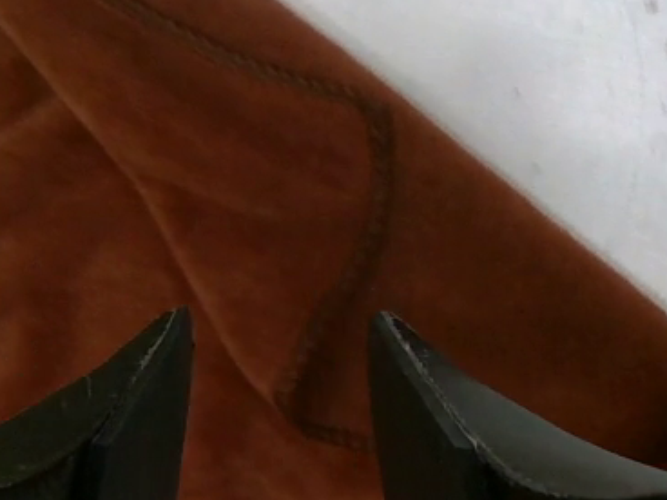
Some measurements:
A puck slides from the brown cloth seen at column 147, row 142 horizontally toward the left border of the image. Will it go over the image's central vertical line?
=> no
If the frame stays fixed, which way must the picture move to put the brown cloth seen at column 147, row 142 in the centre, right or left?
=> right
